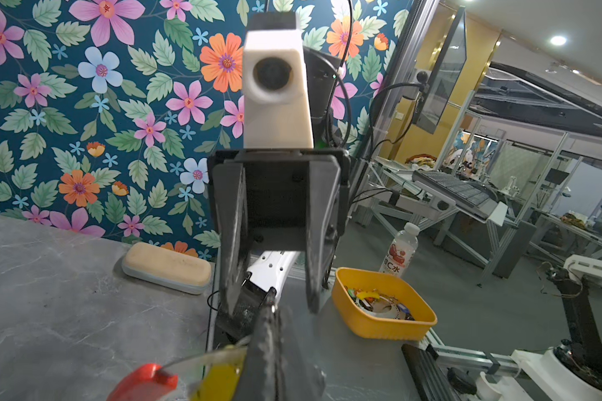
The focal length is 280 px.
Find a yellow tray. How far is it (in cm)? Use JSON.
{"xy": [370, 327], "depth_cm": 60.7}
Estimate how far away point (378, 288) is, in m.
0.764
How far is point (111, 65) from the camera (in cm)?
60.9
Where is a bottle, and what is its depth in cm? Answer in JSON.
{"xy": [403, 247], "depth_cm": 82.2}
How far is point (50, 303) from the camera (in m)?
0.458
